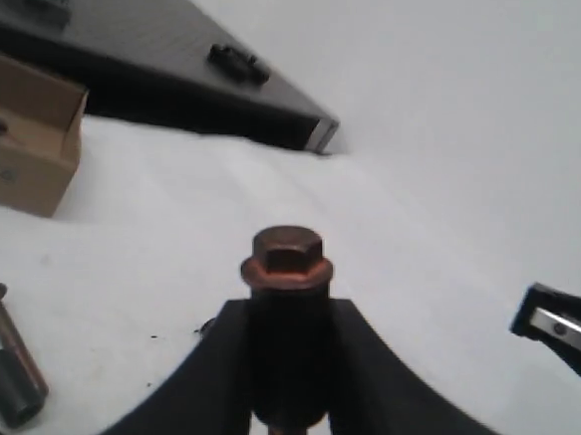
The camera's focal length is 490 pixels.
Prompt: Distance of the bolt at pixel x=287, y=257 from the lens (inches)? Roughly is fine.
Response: 4 in

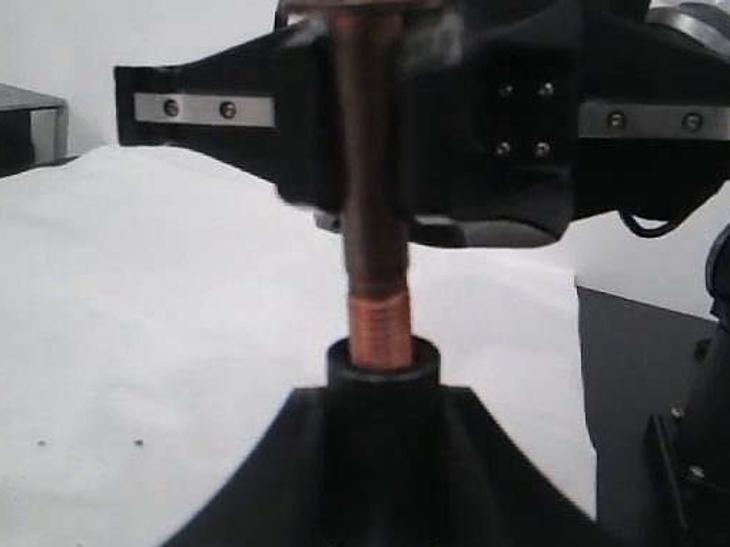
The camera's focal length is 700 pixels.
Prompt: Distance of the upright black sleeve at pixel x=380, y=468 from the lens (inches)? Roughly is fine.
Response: 4 in

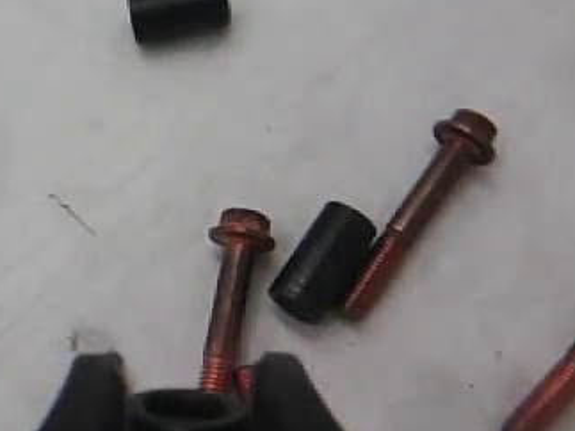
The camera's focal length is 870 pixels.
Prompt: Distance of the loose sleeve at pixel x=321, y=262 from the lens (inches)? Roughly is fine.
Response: 10 in

